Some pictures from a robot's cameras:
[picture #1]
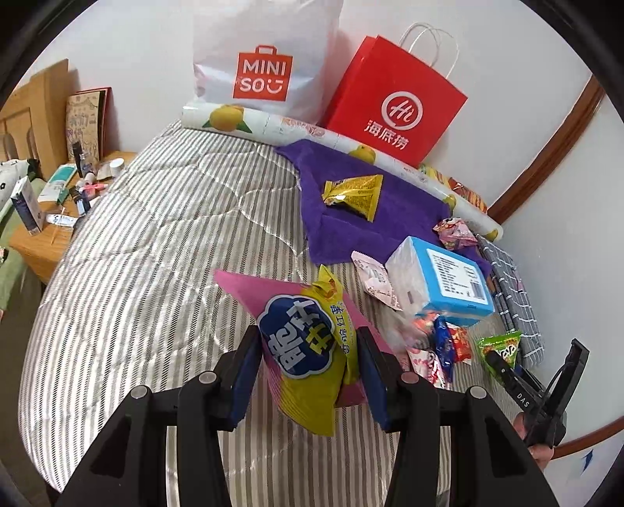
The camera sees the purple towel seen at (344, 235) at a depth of 25.5cm.
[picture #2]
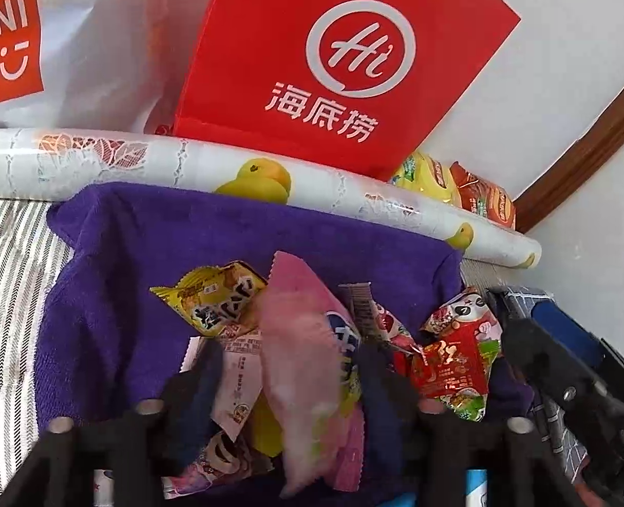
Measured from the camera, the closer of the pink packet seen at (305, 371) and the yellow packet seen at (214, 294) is the pink packet.
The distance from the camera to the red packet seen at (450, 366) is 20.4cm.
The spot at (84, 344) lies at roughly 11.6cm from the camera.
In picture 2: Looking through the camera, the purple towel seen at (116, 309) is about 14.4cm away.
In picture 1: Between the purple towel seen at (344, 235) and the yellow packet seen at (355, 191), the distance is 8.5cm.
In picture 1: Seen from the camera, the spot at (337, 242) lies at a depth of 25.6cm.
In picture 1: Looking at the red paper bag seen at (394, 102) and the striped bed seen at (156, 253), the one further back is the red paper bag.
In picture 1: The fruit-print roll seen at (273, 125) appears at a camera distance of 33.8cm.
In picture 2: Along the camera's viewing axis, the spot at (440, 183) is 39.5cm out.
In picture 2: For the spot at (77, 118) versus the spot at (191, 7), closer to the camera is the spot at (77, 118).
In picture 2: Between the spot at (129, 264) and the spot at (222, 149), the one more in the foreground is the spot at (129, 264).
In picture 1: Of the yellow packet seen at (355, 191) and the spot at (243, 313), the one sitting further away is the yellow packet seen at (355, 191).
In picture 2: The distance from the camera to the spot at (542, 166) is 52.6cm.
